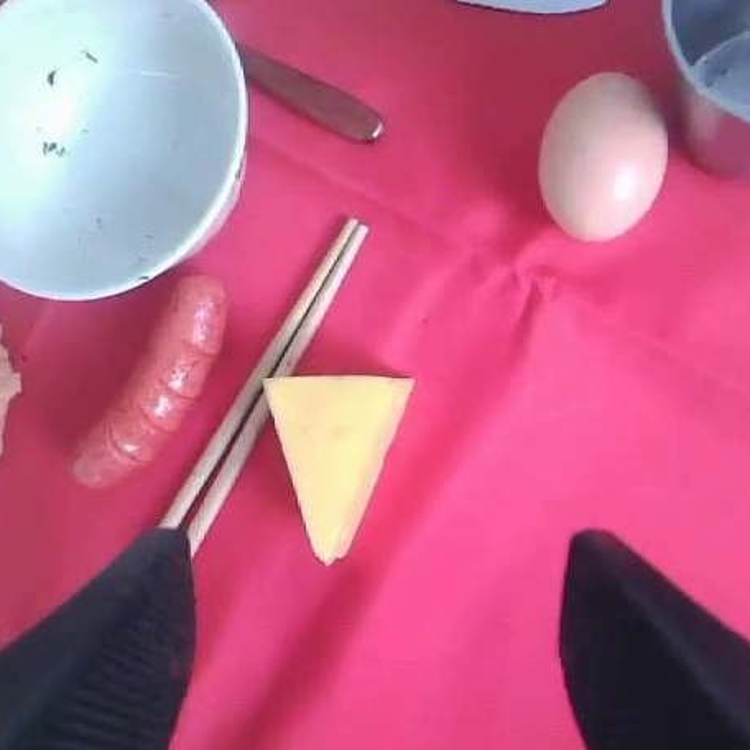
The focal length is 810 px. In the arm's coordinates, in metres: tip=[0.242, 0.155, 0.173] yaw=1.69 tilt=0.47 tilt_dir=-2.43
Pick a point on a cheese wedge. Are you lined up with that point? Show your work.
Cheese wedge: pixel (336, 420)
Spot straight below the gripper: (503, 464)
Offset right in the picture ≈ -0.056 m
Offset up in the picture ≈ 0.016 m
Picture right, in the arm's axes = (cos(yaw), sin(yaw)) = (cos(1.69), sin(1.69)) = (-0.119, 0.993)
Picture up, in the arm's axes = (-sin(yaw), cos(yaw)) = (-0.993, -0.119)
Move = offset right × picture right + offset up × picture up = -0.056 × (-0.119, 0.993) + 0.016 × (-0.993, -0.119) = (-0.009, -0.058) m
Target = tip + move = (0.242, 0.155) + (-0.009, -0.058) = (0.233, 0.097) m
Distance to move = √((-0.009)² + (-0.058)²) = 0.059 m
Lined up (within 0.02 m)? 0.059 ≥ 0.02, so no
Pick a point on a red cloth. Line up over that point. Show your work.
Red cloth: pixel (683, 385)
Spot straight below the gripper: (503, 464)
Offset right in the picture ≈ 0.062 m
Offset up in the picture ≈ 0.030 m
Picture right, in the arm's axes = (cos(yaw), sin(yaw)) = (cos(1.69), sin(1.69)) = (-0.119, 0.993)
Picture up, in the arm's axes = (-sin(yaw), cos(yaw)) = (-0.993, -0.119)
Move = offset right × picture right + offset up × picture up = 0.062 × (-0.119, 0.993) + 0.030 × (-0.993, -0.119) = (-0.037, 0.058) m
Target = tip + move = (0.242, 0.155) + (-0.037, 0.058) = (0.205, 0.213) m
Distance to move = √((-0.037)² + 0.058²) = 0.069 m
Already lined up (within 0.02 m)? 0.069 ≥ 0.02, so no
